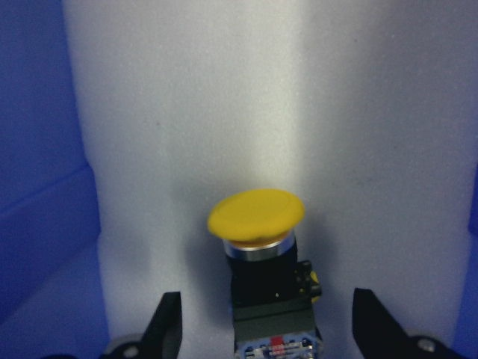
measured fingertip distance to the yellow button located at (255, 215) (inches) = 1.9
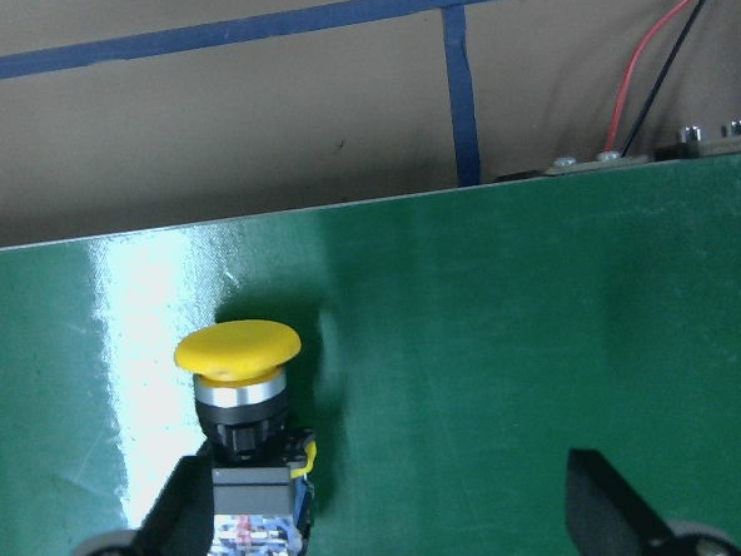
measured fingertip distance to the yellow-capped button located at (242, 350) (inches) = 2.2
